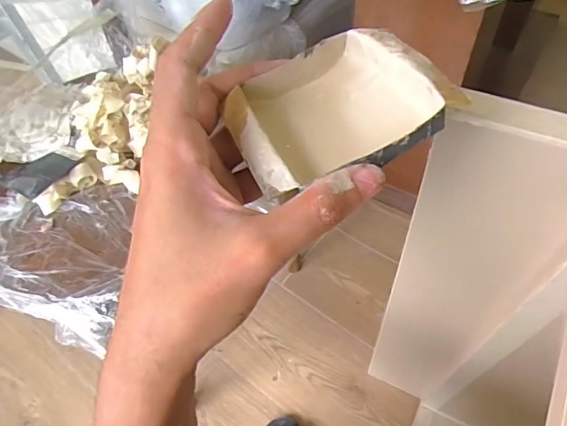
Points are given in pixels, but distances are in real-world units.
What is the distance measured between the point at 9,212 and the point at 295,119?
1.786 feet

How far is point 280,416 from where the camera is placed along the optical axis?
2.699 ft

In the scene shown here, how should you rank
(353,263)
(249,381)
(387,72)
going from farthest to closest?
(353,263) → (249,381) → (387,72)

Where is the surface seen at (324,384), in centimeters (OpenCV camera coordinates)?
(7.9, 33.3, 85.0)

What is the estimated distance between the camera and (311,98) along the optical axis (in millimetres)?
243

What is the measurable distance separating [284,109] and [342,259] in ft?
2.618

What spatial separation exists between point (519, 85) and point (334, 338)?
95.1 cm

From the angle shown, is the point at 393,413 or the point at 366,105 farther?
the point at 393,413

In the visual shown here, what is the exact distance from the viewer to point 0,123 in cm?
71.9

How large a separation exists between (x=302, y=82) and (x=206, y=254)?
11.9cm

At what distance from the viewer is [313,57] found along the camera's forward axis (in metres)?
0.239

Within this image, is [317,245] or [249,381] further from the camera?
[317,245]

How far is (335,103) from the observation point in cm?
23.9

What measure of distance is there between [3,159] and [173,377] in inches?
25.20

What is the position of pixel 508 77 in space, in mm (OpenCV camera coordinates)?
(674, -408, 1310)

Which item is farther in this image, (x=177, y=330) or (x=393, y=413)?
(x=393, y=413)

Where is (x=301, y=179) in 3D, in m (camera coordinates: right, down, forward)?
(0.009, -0.016, 0.207)

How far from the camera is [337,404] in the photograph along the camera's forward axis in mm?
827

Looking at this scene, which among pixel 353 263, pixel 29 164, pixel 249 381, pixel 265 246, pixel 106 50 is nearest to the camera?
pixel 265 246

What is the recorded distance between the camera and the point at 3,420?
84.6cm

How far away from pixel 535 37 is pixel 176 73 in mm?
1574

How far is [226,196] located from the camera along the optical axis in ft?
0.615

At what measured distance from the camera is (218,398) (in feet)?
2.782
